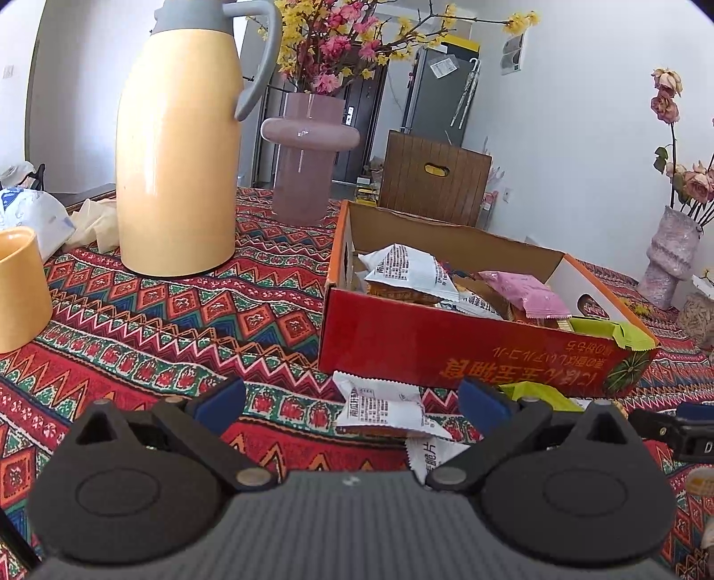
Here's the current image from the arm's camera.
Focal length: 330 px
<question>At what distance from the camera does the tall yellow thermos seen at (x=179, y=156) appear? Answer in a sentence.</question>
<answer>The camera is separated from the tall yellow thermos seen at (x=179, y=156) by 25.2 cm.</answer>
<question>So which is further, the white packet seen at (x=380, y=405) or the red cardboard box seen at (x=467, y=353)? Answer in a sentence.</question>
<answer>Depth comparison of the white packet seen at (x=380, y=405) and the red cardboard box seen at (x=467, y=353): the farther is the red cardboard box.</answer>
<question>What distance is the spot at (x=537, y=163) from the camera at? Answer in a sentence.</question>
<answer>The range from the camera to the spot at (x=537, y=163) is 147.7 cm.</answer>
